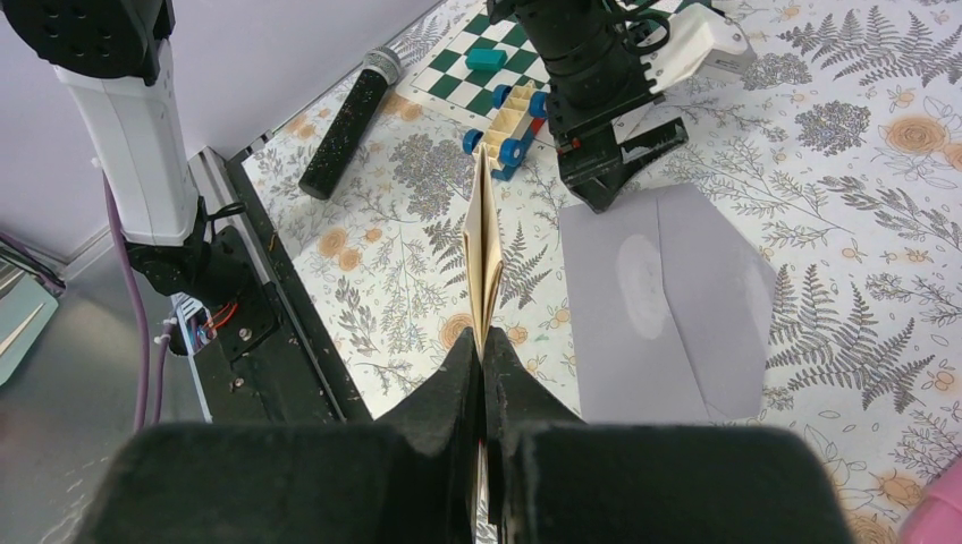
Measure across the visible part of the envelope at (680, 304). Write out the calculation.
Real span ~ 16.2 cm
Opposite edges: (571, 317), (773, 294)
Apparent span = sqrt((773 - 571)**2 + (317 - 294)**2) = 203 px
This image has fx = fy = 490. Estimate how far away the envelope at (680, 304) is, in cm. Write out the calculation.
Depth = focal length * real span / apparent span = 490 * 16.2 / 203 = 39.1 cm
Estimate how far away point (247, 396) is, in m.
0.513
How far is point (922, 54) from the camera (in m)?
0.439
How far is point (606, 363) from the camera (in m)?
0.409
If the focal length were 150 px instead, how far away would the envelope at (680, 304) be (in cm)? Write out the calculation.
Depth = focal length * real span / apparent span = 150 * 16.2 / 203 = 12.0 cm
